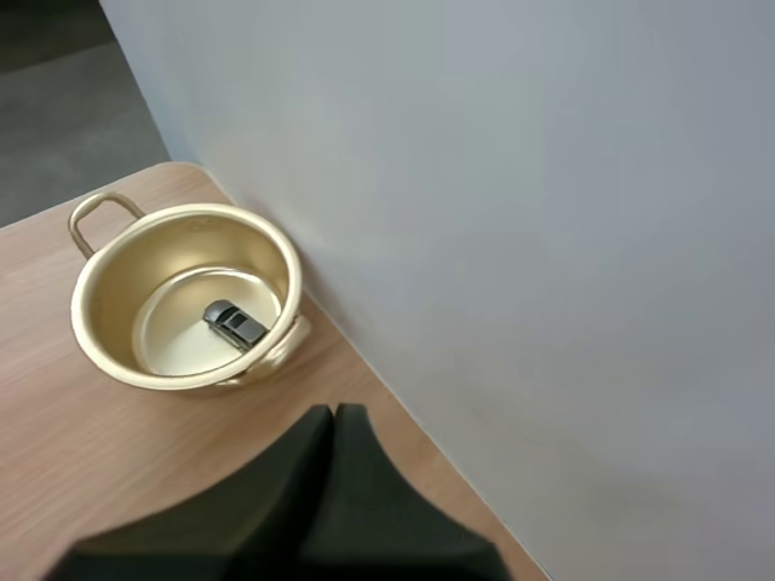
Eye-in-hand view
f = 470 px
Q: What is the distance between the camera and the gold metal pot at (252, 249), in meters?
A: About 0.402 m
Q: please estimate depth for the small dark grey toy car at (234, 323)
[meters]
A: About 0.378 m
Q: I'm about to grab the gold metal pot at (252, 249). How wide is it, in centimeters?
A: About 16.4 cm
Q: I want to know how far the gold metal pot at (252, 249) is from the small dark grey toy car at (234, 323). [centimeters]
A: About 6.7 cm
